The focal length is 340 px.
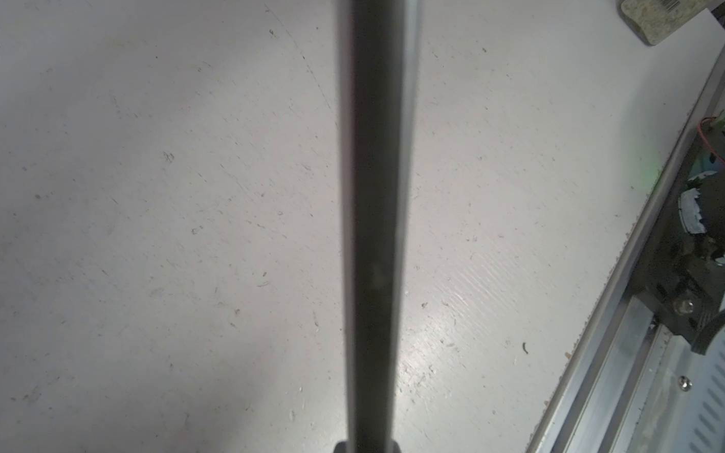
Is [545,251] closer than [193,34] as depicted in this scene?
No

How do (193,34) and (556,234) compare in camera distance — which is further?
(556,234)

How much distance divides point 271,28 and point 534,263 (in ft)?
0.72

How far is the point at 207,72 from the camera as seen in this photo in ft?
0.65

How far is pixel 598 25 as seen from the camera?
0.33 meters

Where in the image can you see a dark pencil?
(374, 199)

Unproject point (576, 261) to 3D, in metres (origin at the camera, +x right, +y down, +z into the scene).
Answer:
(0.150, 0.024, 0.249)

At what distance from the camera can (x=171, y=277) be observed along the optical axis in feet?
0.53

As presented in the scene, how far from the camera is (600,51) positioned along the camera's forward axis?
323 millimetres

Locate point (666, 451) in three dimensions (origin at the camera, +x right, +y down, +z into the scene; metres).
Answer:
(0.202, 0.141, 0.224)

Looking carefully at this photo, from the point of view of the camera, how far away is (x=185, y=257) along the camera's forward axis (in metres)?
0.17

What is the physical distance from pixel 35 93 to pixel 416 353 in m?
0.23

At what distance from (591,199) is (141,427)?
1.035ft

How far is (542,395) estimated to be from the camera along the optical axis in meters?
0.21

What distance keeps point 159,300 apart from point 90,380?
0.04 meters

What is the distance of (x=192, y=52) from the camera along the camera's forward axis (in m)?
0.20

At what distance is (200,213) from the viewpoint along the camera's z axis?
0.17 meters
